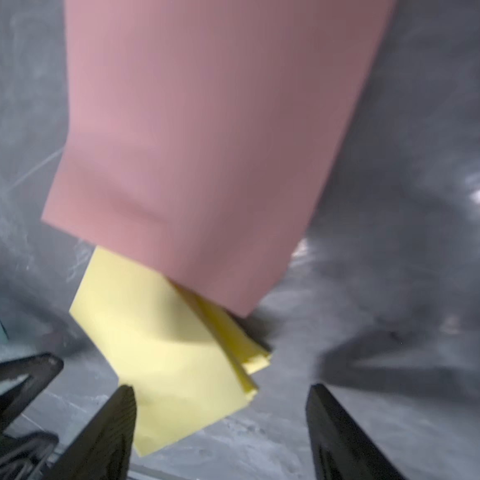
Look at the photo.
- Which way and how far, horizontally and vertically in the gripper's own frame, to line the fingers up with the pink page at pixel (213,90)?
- left 1 mm / up 88 mm
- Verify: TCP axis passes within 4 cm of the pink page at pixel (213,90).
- no
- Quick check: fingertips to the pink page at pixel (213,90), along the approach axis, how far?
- approximately 15 mm
